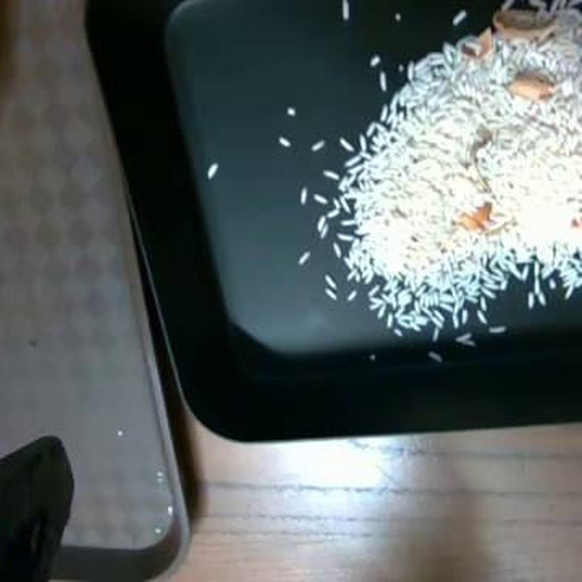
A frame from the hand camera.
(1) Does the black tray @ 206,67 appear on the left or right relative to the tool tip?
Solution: Left.
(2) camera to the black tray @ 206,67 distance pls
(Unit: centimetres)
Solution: 21.4 centimeters.
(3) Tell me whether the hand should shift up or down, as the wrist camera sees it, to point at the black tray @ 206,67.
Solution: Up.
